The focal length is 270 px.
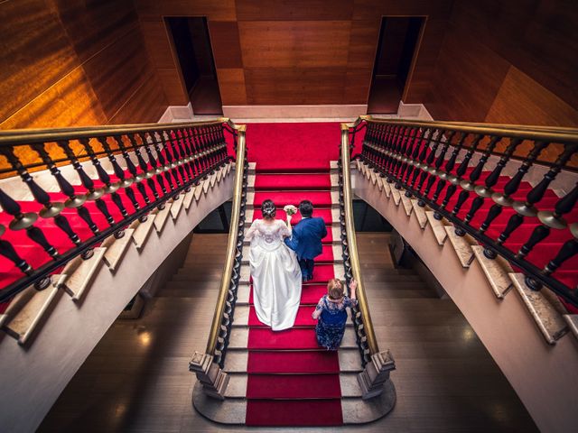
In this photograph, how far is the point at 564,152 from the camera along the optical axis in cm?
141

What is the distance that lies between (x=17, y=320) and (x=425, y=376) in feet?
15.6

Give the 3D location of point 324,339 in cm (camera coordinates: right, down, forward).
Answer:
(43, 148, 329)

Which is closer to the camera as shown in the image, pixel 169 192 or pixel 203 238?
pixel 169 192

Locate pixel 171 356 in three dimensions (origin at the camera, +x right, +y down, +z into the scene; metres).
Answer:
(-1.95, 2.33, 4.55)

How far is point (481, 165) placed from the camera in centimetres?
202

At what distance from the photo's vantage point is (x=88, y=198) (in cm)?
196

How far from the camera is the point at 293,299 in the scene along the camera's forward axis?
364 centimetres

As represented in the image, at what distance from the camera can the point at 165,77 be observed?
6094 millimetres

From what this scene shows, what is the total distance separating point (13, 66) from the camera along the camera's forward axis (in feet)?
9.31

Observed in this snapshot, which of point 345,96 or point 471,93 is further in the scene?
point 345,96

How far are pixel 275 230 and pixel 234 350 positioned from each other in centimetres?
170

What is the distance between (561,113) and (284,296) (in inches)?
154

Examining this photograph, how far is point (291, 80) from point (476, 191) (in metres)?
5.22

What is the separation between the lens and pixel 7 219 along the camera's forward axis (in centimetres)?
233

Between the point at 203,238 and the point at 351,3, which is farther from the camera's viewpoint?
the point at 203,238

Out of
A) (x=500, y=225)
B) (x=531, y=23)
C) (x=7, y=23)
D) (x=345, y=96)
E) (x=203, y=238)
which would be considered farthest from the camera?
(x=203, y=238)

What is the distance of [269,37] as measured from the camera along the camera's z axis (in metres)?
5.59

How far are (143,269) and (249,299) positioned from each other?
5.15 ft

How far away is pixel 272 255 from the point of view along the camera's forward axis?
3234mm

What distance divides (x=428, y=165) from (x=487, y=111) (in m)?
2.54

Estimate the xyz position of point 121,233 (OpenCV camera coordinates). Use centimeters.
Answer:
(-146, 15, 239)

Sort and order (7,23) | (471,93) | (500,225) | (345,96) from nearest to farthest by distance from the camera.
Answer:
(500,225)
(7,23)
(471,93)
(345,96)
